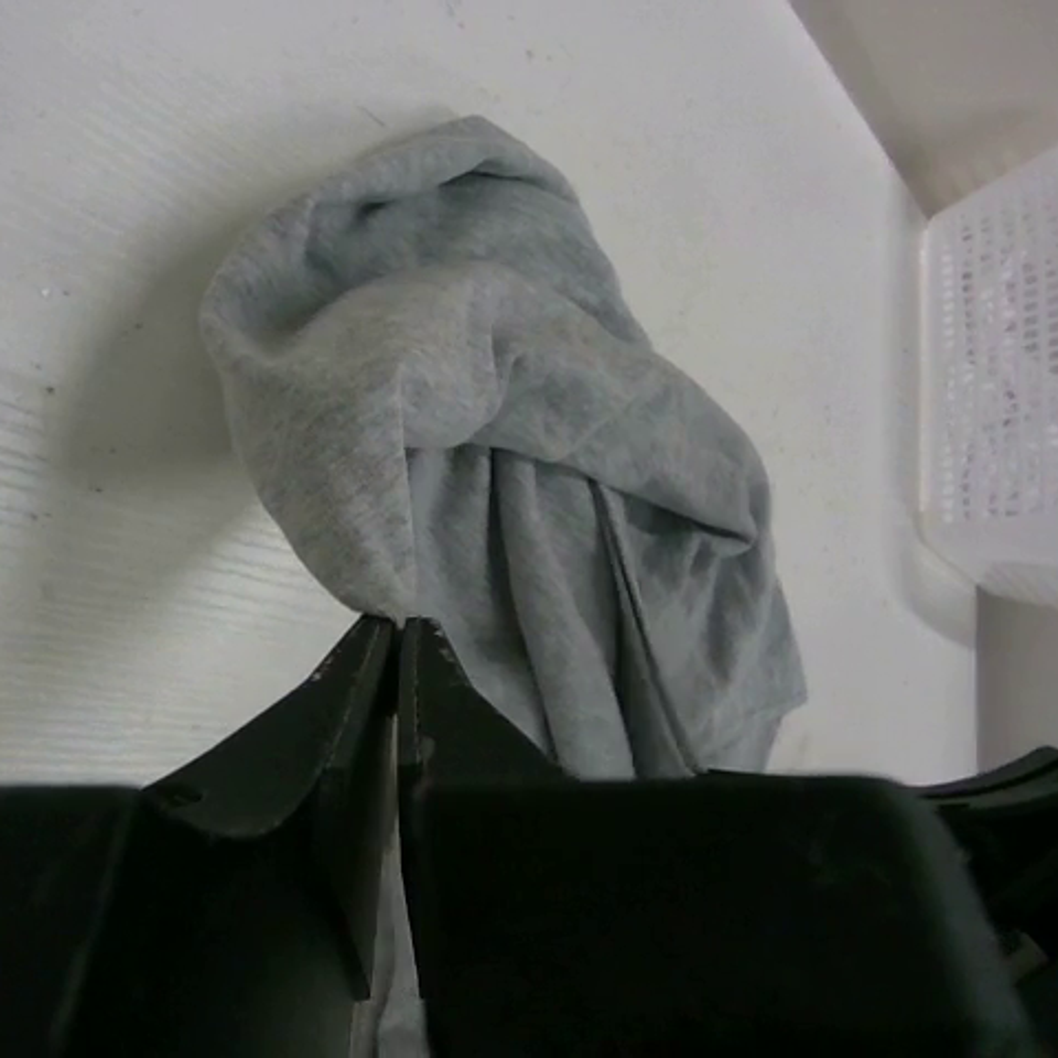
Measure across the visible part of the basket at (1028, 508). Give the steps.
Real size ≈ 32.2 cm
Opposite edges: (1011, 173), (1031, 600)
Apparent size = √((1031 - 1011)² + (600 - 173)²) = 427 px
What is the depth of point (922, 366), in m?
0.656
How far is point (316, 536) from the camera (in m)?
0.158
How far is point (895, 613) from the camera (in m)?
0.586
